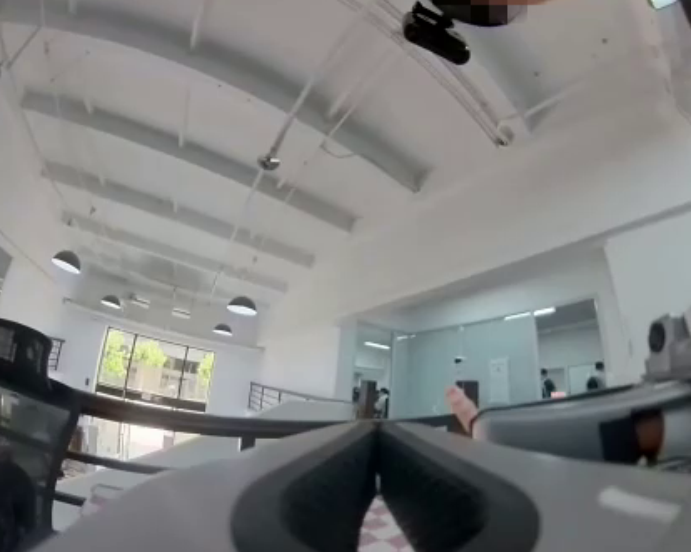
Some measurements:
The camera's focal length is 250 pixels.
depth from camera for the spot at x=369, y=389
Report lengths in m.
The spot at x=369, y=389 sits about 2.68 meters away.

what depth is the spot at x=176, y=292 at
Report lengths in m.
It's 5.66 meters away.

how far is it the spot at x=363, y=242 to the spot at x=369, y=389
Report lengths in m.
Around 2.14 meters.

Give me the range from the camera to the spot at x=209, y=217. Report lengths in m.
Maybe 4.12 meters.

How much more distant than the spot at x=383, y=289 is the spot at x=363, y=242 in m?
Roughly 0.66 meters.

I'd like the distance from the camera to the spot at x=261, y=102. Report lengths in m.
It's about 2.05 meters away.

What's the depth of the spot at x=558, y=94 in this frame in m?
The depth is 1.48 meters.

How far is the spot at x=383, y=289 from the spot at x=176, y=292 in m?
Around 5.30 meters, point to point.

